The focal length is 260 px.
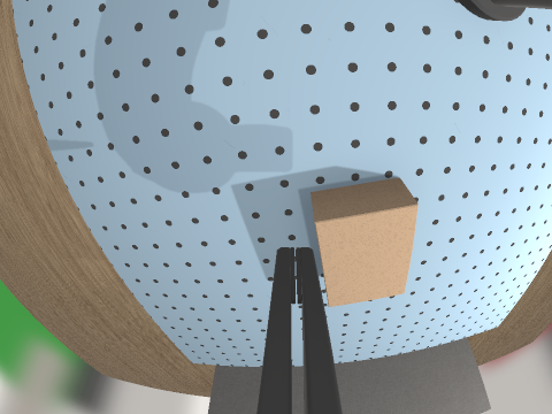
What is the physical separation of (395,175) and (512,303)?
450 mm

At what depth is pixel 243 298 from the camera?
32.8cm

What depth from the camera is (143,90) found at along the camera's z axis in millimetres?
183

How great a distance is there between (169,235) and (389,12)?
11.44 inches

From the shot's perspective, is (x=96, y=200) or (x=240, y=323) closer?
(x=96, y=200)

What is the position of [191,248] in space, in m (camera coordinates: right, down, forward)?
(-0.093, 0.046, 0.280)

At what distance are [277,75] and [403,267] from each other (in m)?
0.198

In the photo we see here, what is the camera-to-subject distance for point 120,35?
0.155 m

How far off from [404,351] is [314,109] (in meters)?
0.490

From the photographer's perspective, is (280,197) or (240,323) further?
(240,323)

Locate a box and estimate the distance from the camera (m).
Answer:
(365, 239), 0.205 m

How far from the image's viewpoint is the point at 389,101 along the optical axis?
183mm

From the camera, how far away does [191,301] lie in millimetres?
341

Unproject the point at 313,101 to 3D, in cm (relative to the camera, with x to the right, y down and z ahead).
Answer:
(2.8, -7.9, 18.8)

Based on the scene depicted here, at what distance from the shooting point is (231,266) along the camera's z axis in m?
0.293

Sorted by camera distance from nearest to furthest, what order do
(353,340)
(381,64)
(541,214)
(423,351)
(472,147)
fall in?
(381,64)
(472,147)
(541,214)
(353,340)
(423,351)

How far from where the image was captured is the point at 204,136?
0.678ft

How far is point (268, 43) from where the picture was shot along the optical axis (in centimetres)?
16.4
